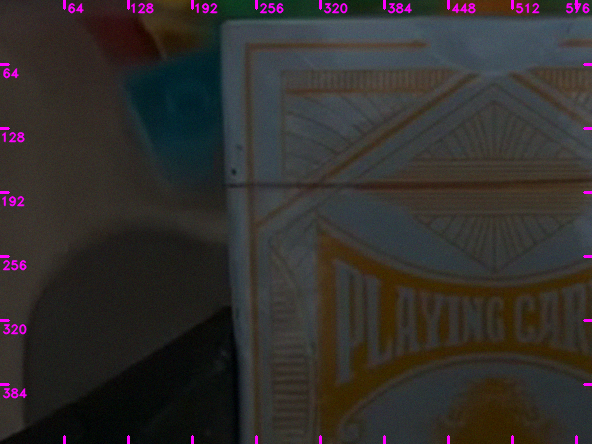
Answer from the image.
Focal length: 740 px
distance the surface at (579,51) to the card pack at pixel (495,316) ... 34 millimetres
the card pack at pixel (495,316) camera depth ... 88 millimetres
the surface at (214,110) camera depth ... 230 millimetres
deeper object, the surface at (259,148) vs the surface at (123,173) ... the surface at (123,173)
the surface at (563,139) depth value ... 86 millimetres
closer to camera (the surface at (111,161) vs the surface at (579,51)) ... the surface at (579,51)
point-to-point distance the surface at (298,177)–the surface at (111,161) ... 176 millimetres
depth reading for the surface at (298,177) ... 92 millimetres
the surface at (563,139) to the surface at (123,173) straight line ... 190 millimetres
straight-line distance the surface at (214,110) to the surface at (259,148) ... 141 millimetres
